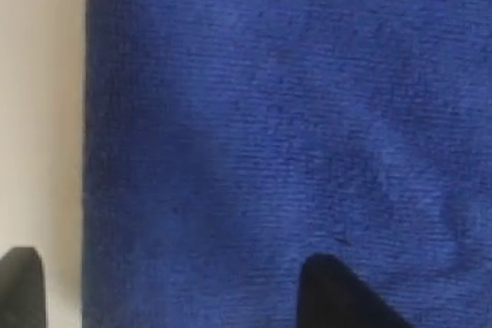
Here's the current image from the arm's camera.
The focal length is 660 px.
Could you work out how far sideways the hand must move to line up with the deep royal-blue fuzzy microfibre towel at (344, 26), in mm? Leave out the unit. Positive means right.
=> 34
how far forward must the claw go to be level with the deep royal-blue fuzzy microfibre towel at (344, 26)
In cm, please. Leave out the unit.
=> 2.5
